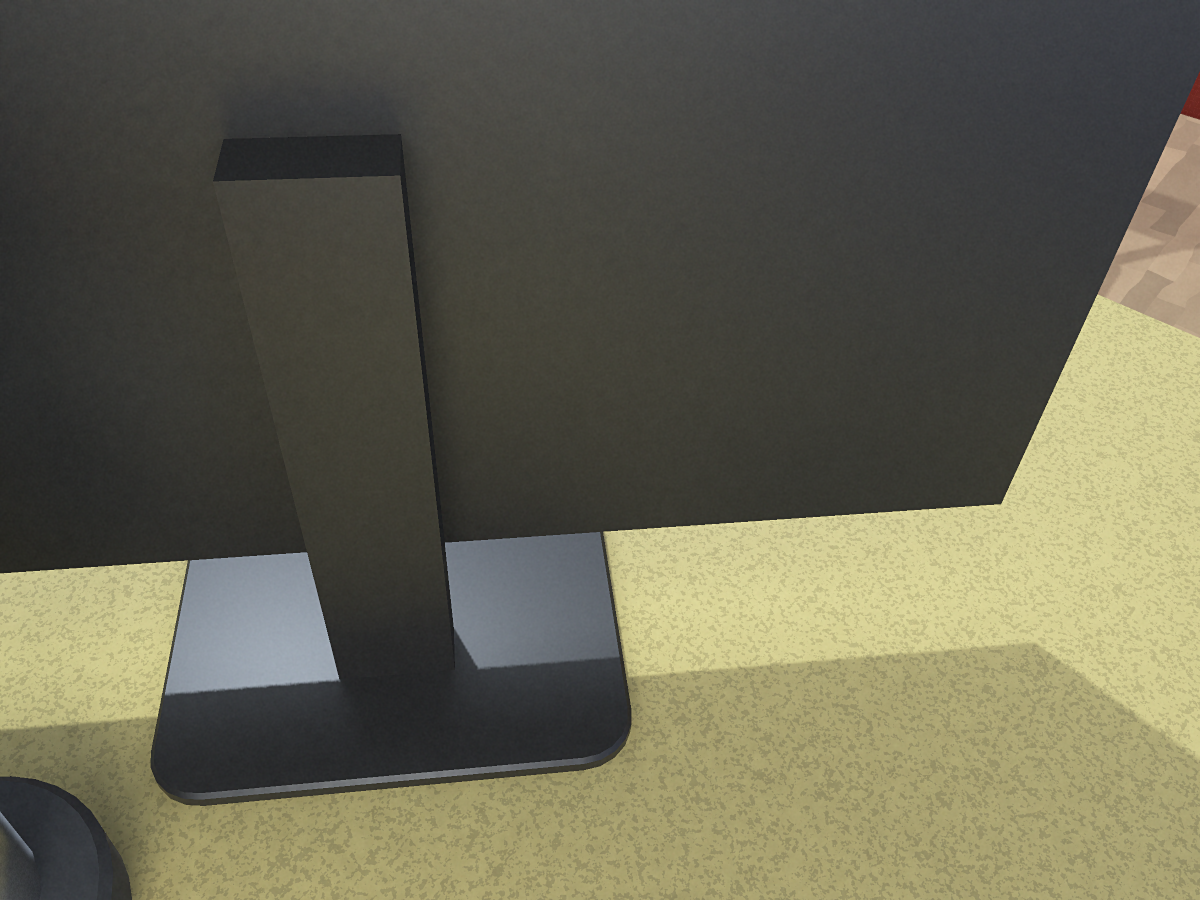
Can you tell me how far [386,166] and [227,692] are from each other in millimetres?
289

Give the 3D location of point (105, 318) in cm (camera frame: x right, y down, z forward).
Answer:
(-17.6, -4.7, 37.6)

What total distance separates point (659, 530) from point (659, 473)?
0.13 metres

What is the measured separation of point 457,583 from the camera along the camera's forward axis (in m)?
0.55

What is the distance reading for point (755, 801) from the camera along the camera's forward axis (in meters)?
0.48

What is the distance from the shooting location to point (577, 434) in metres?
0.45

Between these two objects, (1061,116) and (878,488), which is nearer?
(1061,116)

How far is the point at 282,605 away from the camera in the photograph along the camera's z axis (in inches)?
21.08

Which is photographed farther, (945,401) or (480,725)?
(480,725)

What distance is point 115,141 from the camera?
330 mm

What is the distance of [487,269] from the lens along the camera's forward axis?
14.99 inches

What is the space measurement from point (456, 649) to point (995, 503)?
0.894ft

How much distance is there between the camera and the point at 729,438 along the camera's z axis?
0.46 m

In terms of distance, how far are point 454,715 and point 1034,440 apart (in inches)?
15.55

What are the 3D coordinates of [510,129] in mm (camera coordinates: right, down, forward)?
(-29, -104, 343)

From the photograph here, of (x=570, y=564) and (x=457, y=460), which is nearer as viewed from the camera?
(x=457, y=460)

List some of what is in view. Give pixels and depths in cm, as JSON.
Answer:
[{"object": "monitor", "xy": [522, 323], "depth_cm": 40.0}]

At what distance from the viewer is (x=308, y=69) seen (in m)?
0.32
